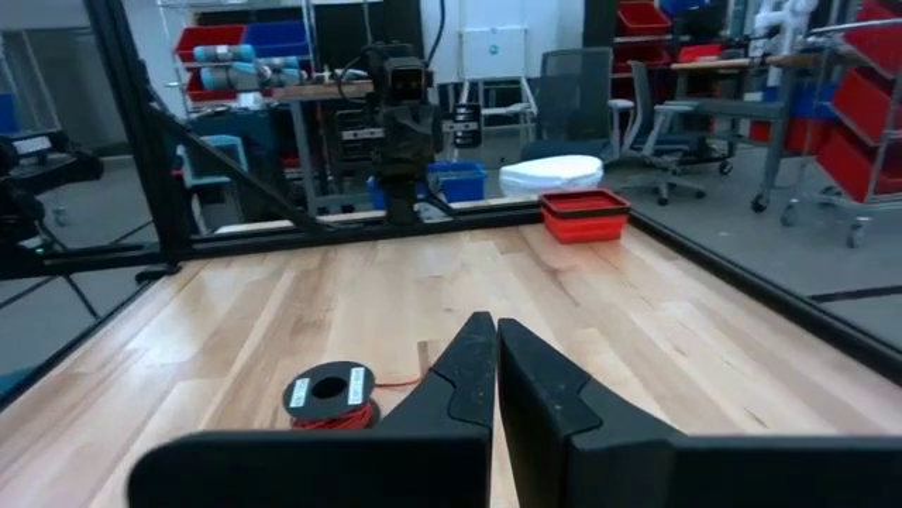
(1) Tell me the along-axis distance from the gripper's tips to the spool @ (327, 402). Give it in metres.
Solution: 0.167 m
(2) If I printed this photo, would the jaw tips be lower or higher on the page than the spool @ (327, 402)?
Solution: higher
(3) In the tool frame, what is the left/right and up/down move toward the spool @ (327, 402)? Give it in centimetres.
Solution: 9.9 cm to the left / 15.3 cm down
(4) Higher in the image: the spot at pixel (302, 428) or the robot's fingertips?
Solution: the robot's fingertips
